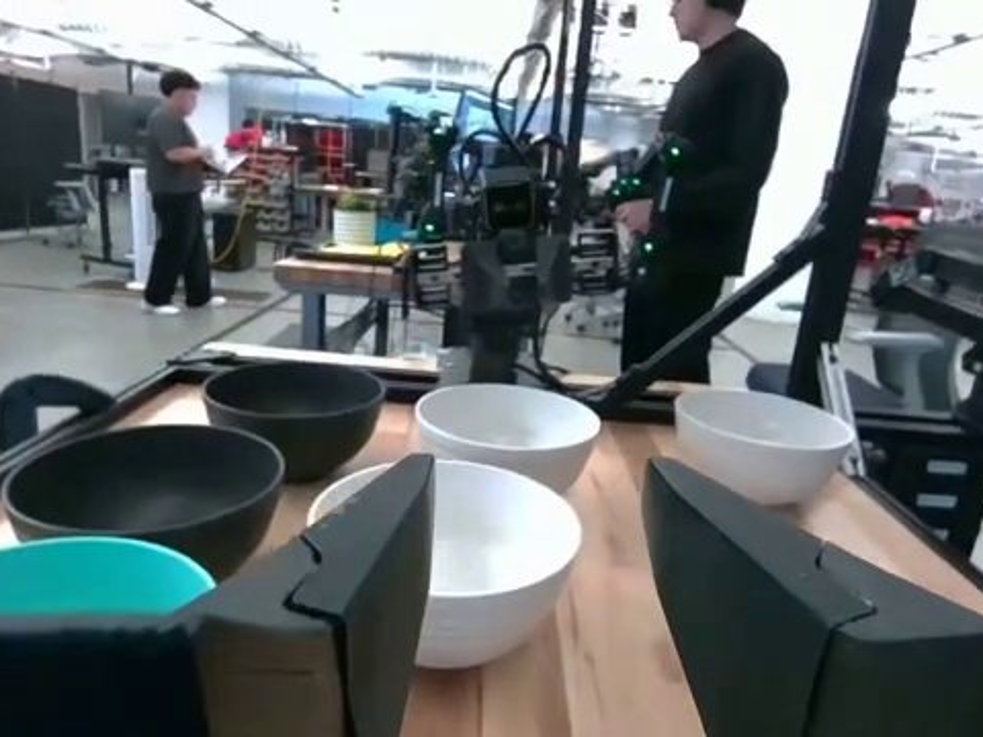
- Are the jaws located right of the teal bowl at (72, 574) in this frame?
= yes
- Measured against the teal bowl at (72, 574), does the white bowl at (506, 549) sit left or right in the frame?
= right
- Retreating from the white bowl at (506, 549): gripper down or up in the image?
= up
